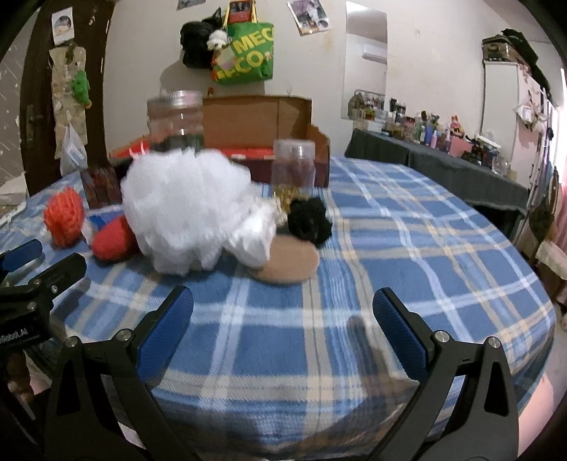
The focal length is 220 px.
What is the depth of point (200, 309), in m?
0.12
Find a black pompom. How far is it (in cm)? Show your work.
Pixel: (309, 221)
Opposite edges: (307, 198), (312, 243)
Apparent size = √((312 − 307)² + (243 − 198)²) = 45 px
Physical size ≈ 3.7 cm
Distance from the camera = focal length × physical size ÷ apparent size = 220 × 3.7 ÷ 45 = 18.1 cm
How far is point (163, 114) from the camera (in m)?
0.15
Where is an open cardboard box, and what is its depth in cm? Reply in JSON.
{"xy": [262, 121], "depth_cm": 49.1}
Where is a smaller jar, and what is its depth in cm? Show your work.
Pixel: (293, 168)
Opposite edges: (271, 174), (314, 176)
Apparent size = √((314 − 271)² + (176 − 174)²) = 43 px
Physical size ≈ 4.2 cm
Distance from the camera = focal length × physical size ÷ apparent size = 220 × 4.2 ÷ 43 = 21.5 cm
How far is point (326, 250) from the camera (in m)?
0.18
